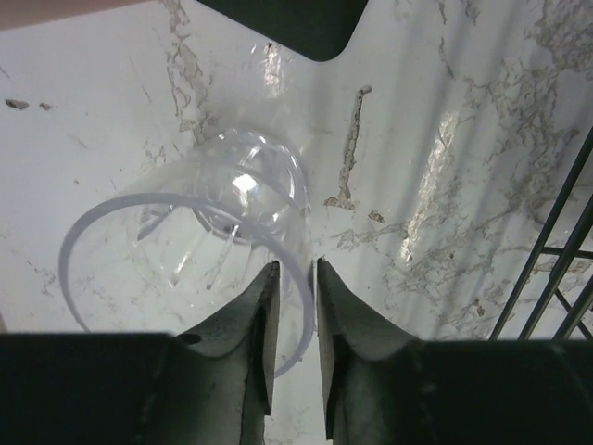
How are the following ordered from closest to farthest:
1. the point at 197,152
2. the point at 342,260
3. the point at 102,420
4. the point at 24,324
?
the point at 102,420, the point at 197,152, the point at 342,260, the point at 24,324

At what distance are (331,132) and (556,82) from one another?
97 mm

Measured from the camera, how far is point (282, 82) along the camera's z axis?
165mm

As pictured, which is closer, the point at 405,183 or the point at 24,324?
the point at 405,183

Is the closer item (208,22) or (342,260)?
(208,22)

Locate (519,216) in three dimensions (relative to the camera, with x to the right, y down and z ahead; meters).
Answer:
(0.111, -0.004, 0.183)

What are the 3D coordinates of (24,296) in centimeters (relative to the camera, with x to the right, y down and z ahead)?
(-19.9, 5.2, 25.8)

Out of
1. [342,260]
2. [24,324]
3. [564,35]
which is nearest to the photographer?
[564,35]

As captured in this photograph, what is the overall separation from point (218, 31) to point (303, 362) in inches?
8.33

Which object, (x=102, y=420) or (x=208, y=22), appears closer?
(x=102, y=420)

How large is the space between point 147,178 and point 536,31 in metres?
0.192

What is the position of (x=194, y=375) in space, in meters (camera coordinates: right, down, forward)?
(-0.012, 0.017, 0.042)

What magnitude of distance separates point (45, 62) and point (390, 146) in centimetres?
17.1

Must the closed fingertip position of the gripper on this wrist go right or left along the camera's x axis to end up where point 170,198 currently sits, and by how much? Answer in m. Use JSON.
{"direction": "left", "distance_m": 0.068}

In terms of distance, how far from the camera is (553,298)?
0.205 m

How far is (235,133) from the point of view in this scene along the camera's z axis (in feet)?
0.588

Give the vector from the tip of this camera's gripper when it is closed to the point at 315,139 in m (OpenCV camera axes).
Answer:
(0.008, -0.059, 0.027)

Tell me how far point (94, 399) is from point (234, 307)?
0.215 feet

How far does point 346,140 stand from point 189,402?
151 millimetres

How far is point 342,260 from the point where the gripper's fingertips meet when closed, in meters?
0.065

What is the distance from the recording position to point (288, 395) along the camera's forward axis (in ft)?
0.908

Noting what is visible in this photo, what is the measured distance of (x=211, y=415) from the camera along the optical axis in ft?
0.162

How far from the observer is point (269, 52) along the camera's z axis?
0.159 meters

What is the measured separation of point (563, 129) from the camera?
160 millimetres

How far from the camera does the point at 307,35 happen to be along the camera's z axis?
0.153 metres

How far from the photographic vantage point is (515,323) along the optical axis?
0.216 meters

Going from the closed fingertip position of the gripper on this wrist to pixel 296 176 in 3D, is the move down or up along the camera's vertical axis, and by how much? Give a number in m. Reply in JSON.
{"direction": "up", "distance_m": 0.043}
